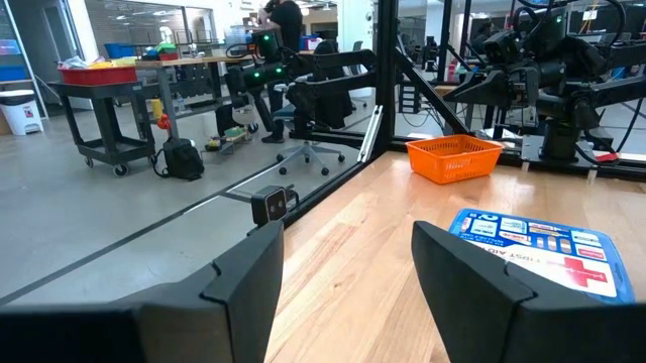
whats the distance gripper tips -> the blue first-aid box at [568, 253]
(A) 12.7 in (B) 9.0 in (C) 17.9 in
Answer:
(A)
